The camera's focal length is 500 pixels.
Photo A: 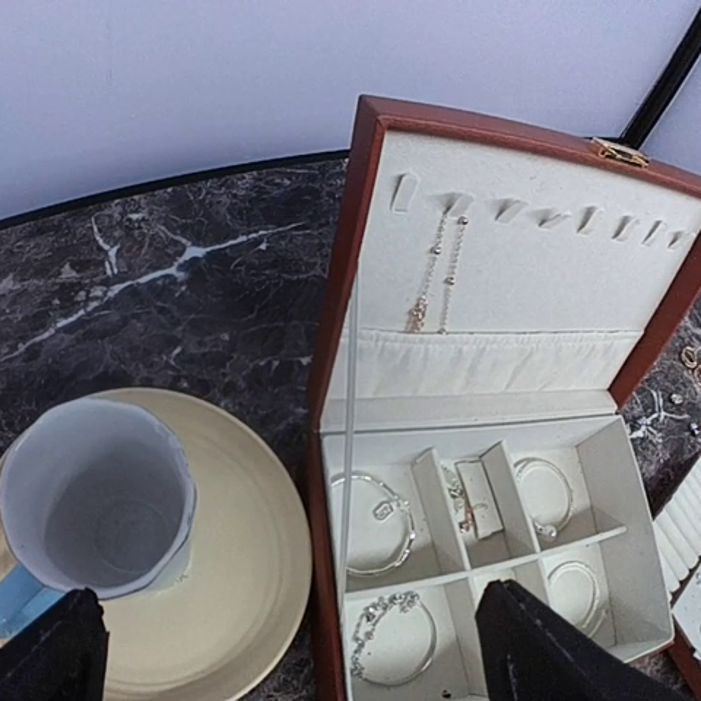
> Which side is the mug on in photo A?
Left
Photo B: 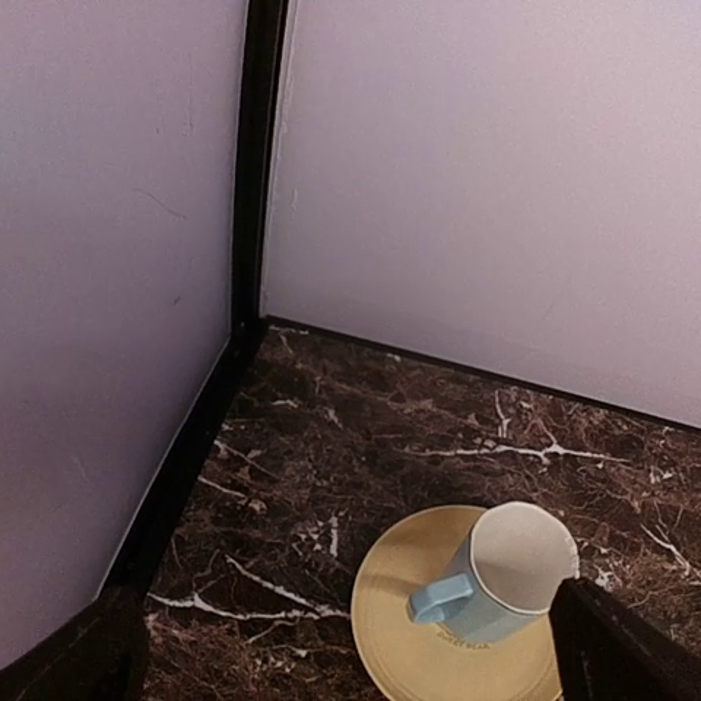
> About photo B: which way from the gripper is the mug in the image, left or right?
Right
